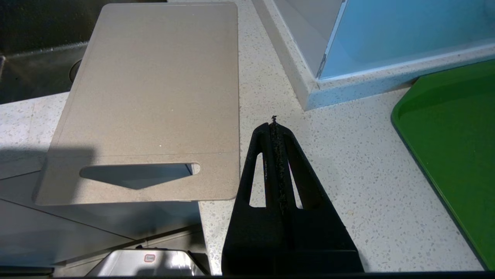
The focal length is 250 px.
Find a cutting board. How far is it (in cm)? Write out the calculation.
Location: (154, 96)
Edges: (65, 105), (238, 102)
Size in pixels = √((238 − 65)² + (105 − 102)²) = 173 px
Physical size ≈ 25.7 cm
Distance = focal length × physical size ÷ size in pixels = 250 × 25.7 ÷ 173 = 37.1 cm
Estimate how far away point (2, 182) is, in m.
0.345
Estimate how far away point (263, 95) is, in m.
0.373
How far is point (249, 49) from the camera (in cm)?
42.1
